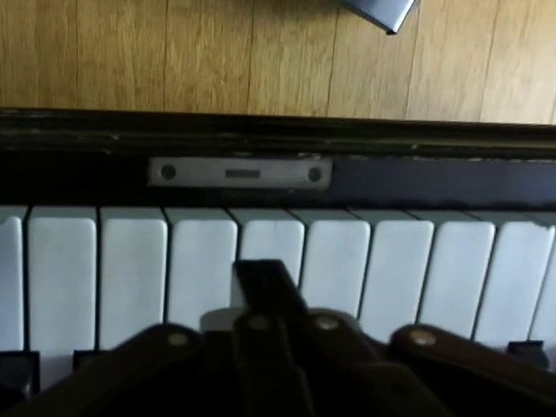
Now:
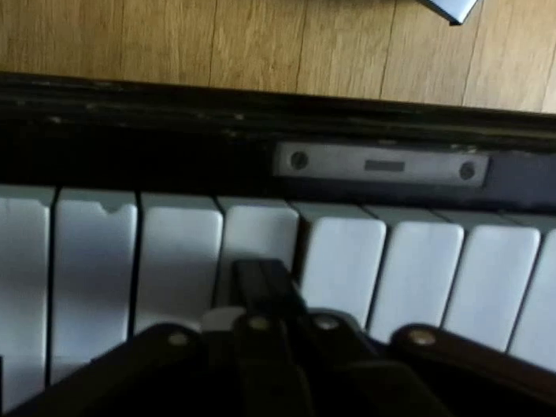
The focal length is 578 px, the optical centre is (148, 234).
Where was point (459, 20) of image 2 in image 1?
[394, 30]
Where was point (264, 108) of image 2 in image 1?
[144, 129]
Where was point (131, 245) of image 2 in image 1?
[20, 252]
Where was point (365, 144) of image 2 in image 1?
[223, 156]
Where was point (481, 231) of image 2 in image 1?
[319, 225]
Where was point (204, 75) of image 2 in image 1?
[158, 90]
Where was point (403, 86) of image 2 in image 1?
[350, 93]
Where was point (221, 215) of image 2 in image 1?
[95, 223]
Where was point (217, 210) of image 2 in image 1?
[93, 218]
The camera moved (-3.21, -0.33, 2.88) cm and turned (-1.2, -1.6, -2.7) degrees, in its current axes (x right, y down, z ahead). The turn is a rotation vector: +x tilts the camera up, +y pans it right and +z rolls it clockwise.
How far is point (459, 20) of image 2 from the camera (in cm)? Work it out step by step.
Match in image 1: (394, 30)
Lens distortion: small
Corrected for the turn = (394, 30) rotated by (1.2, 1.6, 2.7) degrees = (425, 26)
Shift in x = 425 - 459 = -34 px
Pixels from centre = 425 - 148 = 277 px
Depth = (focal length · move right - pixels from centre · move ahead) / shift = (578 · (-3.21) - 277 · 2.88) / (-34) = (-1855.38 - 797.76) / (-34) = -2653.14 / (-34) = 78.0 cm
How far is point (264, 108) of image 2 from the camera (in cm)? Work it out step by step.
Match in image 1: (144, 129)
Lens distortion: small
Corrected for the turn = (144, 129) rotated by (1.2, 1.6, 2.7) degrees = (165, 117)
Shift in x = 165 - 264 = -99 px
Pixels from centre = 165 - 148 = 17 px
Depth = (focal length · move right - pixels from centre · move ahead) / shift = (578 · (-3.21) - 17 · 2.88) / (-99) = (-1855.38 - 48.96) / (-99) = -1904.34 / (-99) = 19.2 cm
